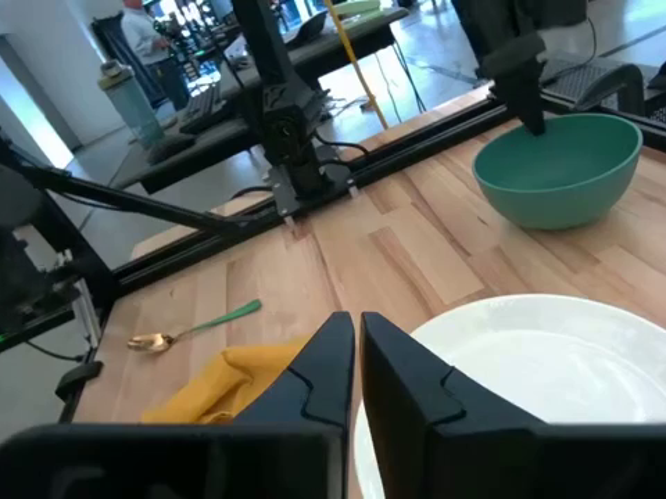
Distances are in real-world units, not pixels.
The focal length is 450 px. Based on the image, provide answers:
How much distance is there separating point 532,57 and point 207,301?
46.2cm

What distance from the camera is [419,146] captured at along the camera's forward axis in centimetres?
69.3

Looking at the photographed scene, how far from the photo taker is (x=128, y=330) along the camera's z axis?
0.598m

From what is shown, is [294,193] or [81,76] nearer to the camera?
[294,193]

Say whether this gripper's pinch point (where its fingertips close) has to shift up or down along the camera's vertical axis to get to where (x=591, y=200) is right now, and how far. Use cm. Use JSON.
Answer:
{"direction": "up", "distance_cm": 6.3}

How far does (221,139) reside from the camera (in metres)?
1.007

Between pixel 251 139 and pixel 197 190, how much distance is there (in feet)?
0.573

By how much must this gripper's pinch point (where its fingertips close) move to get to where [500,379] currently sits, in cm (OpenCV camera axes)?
(12.0, 7.9, 23.4)

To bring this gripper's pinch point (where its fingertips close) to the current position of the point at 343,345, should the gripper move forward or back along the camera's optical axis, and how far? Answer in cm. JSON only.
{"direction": "back", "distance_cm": 2.6}

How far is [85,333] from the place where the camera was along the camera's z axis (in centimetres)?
60.8

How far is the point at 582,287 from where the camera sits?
390 mm

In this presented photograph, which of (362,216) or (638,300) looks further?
(362,216)

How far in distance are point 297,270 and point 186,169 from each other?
57.0 cm

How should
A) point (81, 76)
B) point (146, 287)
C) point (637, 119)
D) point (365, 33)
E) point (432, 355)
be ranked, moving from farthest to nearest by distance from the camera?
1. point (81, 76)
2. point (365, 33)
3. point (146, 287)
4. point (637, 119)
5. point (432, 355)

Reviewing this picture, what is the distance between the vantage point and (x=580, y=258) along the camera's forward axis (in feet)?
1.371

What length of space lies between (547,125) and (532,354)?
276 mm

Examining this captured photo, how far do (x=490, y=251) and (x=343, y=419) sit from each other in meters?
0.440

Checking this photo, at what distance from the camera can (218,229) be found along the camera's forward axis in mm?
682

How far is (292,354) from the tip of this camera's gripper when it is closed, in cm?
31.8

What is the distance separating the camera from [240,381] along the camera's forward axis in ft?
1.391

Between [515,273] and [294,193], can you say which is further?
[294,193]

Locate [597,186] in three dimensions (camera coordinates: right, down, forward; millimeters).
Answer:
(228, -54, 393)

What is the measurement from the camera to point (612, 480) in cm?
3.6

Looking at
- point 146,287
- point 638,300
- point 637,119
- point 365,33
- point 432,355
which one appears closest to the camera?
point 432,355

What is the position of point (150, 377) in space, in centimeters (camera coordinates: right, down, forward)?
(-20.8, 14.6, 50.1)

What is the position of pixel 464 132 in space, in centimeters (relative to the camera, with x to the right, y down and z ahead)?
(19.9, -17.9, 69.1)

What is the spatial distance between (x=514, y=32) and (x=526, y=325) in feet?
0.989
